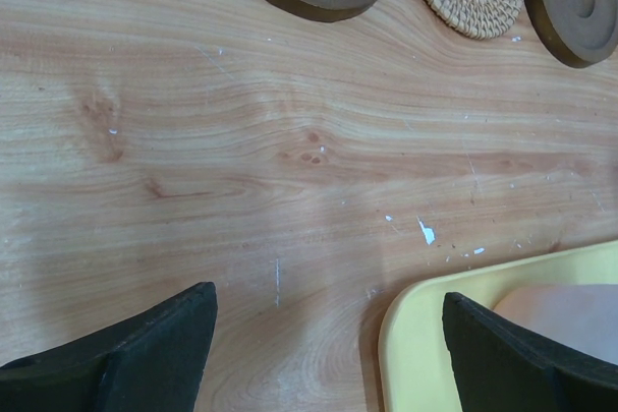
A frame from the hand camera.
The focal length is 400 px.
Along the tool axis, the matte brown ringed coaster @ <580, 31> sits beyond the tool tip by 23.1 cm.
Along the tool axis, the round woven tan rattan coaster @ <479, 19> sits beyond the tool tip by 18.6 cm.
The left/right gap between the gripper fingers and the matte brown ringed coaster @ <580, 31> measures 18.1 cm to the right.
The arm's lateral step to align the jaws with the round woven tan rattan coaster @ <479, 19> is 8.9 cm to the right.
